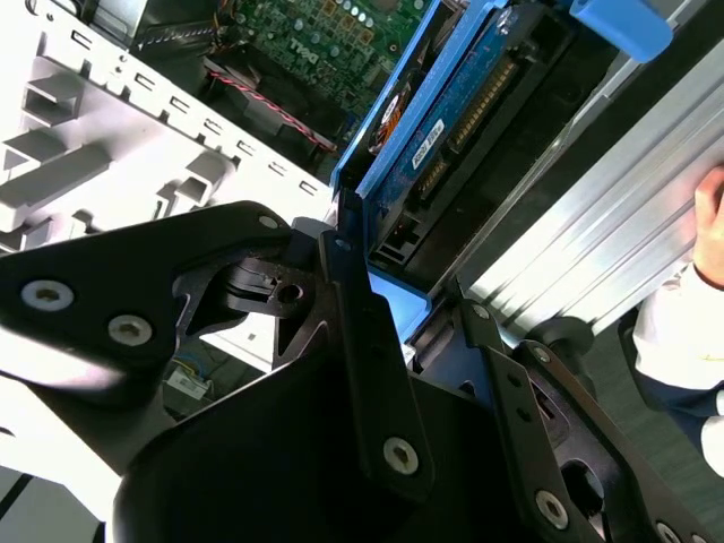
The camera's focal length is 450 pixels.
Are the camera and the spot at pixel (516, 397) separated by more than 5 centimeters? Yep
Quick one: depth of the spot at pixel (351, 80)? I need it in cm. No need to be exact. 39 centimeters
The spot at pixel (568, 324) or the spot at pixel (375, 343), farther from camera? The spot at pixel (568, 324)
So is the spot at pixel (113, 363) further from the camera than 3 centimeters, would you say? Yep
